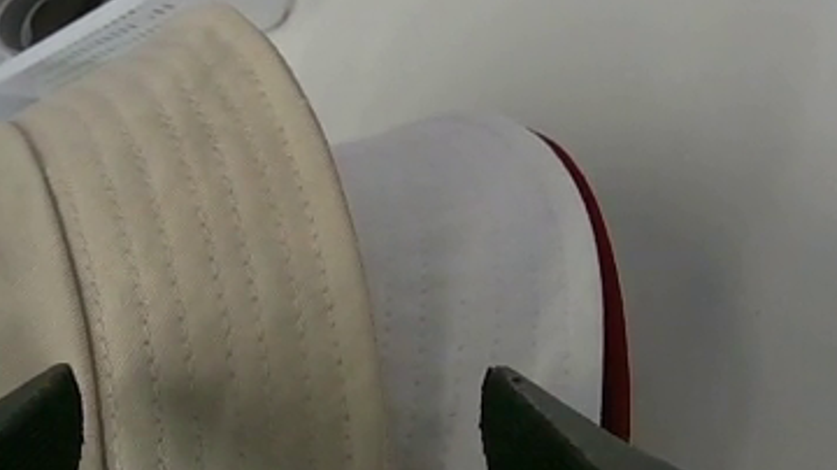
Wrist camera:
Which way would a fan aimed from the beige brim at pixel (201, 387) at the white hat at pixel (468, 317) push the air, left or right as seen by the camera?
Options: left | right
right
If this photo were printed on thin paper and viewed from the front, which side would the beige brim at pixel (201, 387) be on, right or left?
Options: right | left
left
